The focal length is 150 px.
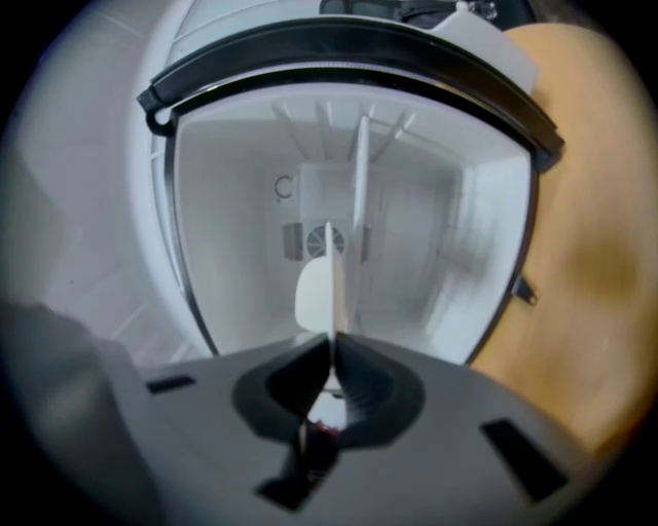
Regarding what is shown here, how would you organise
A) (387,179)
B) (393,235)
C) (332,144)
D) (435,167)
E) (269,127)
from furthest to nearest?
(393,235), (387,179), (435,167), (332,144), (269,127)

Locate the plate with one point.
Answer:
(319,288)

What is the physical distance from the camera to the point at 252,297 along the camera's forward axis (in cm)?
27.0

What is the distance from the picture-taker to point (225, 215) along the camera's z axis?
188mm

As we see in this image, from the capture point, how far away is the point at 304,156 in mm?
239

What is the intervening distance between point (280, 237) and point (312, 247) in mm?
74

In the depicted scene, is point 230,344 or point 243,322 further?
point 243,322

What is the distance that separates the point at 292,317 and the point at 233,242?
212mm

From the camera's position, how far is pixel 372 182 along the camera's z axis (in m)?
0.281

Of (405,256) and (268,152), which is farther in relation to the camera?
(405,256)

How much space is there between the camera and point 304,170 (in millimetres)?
279

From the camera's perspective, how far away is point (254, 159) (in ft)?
0.750

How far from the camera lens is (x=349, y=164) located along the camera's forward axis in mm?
272

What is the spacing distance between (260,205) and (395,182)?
275mm

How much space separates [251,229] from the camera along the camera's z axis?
0.861 ft

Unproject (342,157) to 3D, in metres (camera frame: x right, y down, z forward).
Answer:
(0.020, -0.179, 0.241)

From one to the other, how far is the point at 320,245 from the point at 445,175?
0.947 feet

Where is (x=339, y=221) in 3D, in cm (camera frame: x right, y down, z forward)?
(1.7, -7.9, 31.2)
